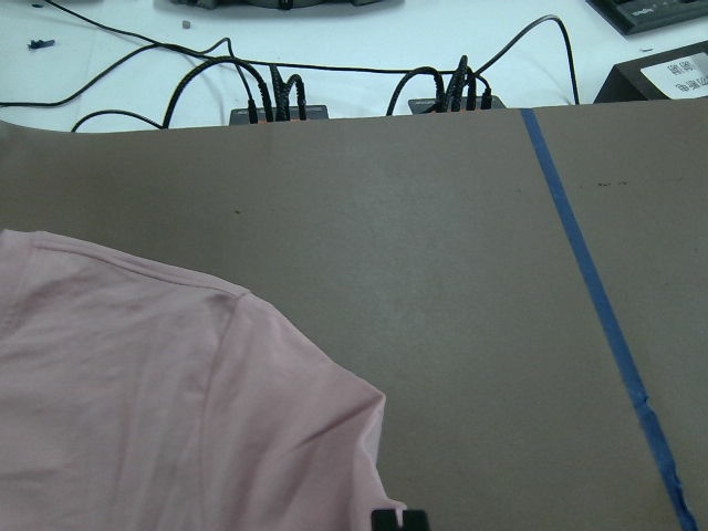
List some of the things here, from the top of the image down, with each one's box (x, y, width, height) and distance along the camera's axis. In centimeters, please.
- black box: [594, 41, 114, 62], 47.0 cm
- black electronic device: [408, 95, 99, 19], 50.6 cm
- black electronic device: [229, 105, 100, 20], 48.4 cm

